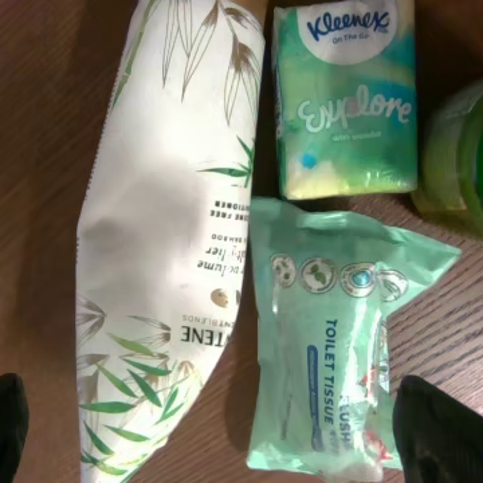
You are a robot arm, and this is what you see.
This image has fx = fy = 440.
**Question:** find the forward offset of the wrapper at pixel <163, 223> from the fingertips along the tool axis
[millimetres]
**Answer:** About 72 millimetres.

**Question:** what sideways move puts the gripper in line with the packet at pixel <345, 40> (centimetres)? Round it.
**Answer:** Something like 5 centimetres right.

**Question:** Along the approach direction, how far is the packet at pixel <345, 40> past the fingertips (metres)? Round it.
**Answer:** Approx. 0.11 metres.

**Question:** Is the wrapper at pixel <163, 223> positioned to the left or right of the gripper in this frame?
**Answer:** That's left.

